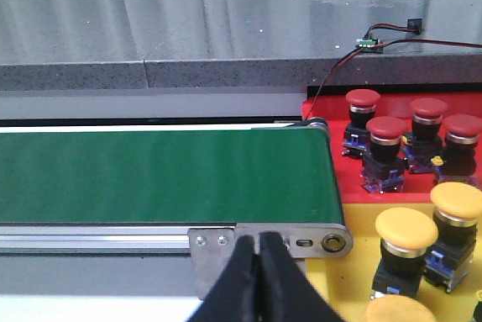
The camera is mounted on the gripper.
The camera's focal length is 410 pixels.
Jaw opening for the red button seen at (384,127)?
about 37 mm
how far is the red button seen at (384,127) from the yellow tray seen at (343,280) in real life
about 149 mm
Do you think the red button seen at (384,127) or the yellow tray is closer to the camera?
the yellow tray
